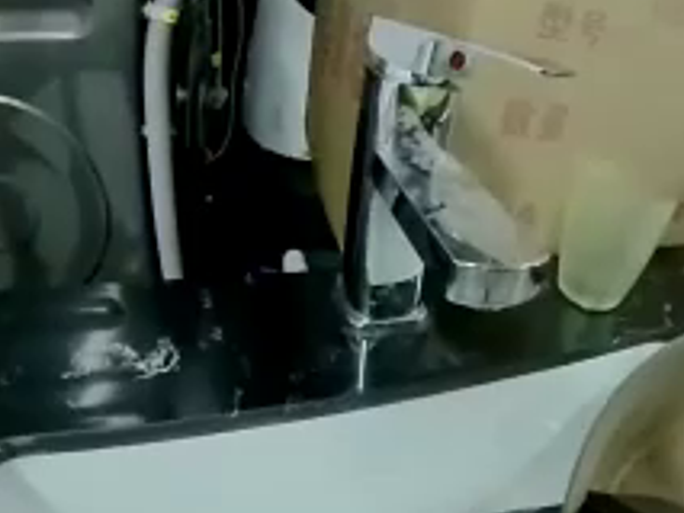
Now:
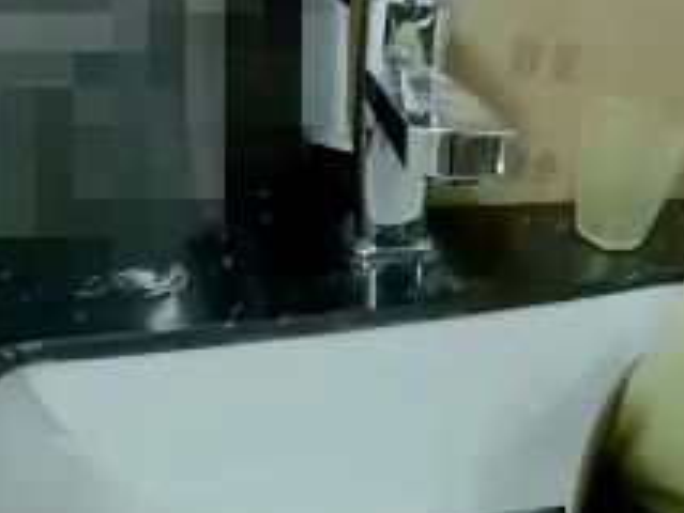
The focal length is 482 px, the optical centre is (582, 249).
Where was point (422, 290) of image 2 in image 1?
[420, 366]
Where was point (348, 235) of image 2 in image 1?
[340, 302]
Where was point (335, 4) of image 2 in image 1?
[294, 7]
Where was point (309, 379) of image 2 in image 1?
[318, 466]
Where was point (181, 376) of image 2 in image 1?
[183, 464]
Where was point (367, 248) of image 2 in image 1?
[362, 318]
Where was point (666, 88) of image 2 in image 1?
[644, 145]
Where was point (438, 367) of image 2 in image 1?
[441, 445]
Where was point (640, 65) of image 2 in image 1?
[623, 125]
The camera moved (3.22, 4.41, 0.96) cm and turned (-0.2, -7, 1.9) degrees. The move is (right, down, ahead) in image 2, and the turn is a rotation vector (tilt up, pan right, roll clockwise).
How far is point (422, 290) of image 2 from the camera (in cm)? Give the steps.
Match in image 1: (420, 366)
Lens distortion: small
Corrected for the turn = (420, 366) rotated by (0.2, 7, -1.9) degrees = (487, 365)
Disparity in y = 365 − 290 = 75 px
Pixels from centre = 365 − 249 = 116 px
Depth = (focal length × move down − pixels from centre × move ahead) ÷ disparity = (482 × 4.41 − 116 × 0.96) ÷ 75 = (2125.62 − 111.36) ÷ 75 = 2014.26 ÷ 75 = 26.9 cm
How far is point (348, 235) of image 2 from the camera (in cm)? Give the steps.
Match in image 1: (340, 302)
Lens distortion: too large to triangulate
Depth ≈ 28.5 cm
